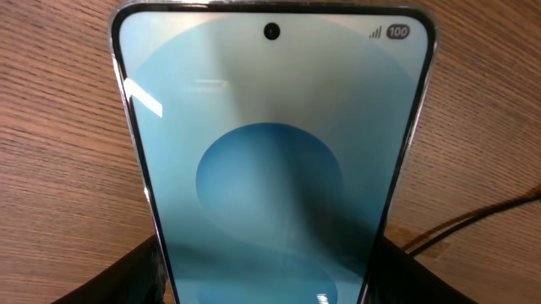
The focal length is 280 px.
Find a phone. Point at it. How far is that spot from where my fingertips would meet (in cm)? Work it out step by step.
Where the fingertips would meet: at (268, 249), depth ~ 9.5 cm
Phone: at (273, 88), depth ~ 6.3 cm
Ahead = object depth - fingertip depth = 6.3 - 9.5 = -3.2 cm
Right of the fingertips ~ 0.2 cm
Down from the fingertips ~ -4.8 cm
Straight-line distance = sqrt(ahead**2 + right**2 + down**2) = sqrt((-3.2)**2 + 0.2**2 + (-4.8)**2) = 5.8 cm
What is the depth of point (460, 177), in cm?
16.6
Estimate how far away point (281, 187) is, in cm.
7.4
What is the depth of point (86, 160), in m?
0.127
